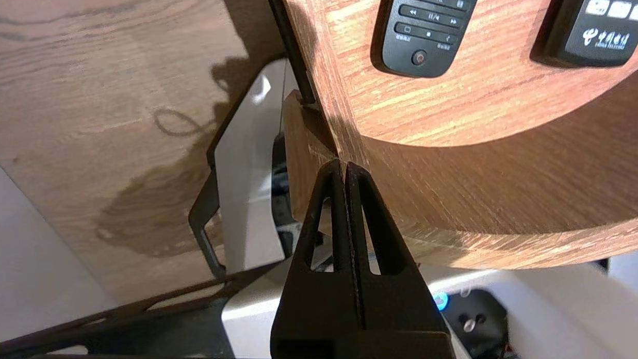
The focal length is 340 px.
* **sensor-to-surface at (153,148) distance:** 30.6 in.
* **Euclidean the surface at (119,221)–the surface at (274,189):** 20.3 in.
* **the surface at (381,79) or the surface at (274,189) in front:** The surface at (381,79).
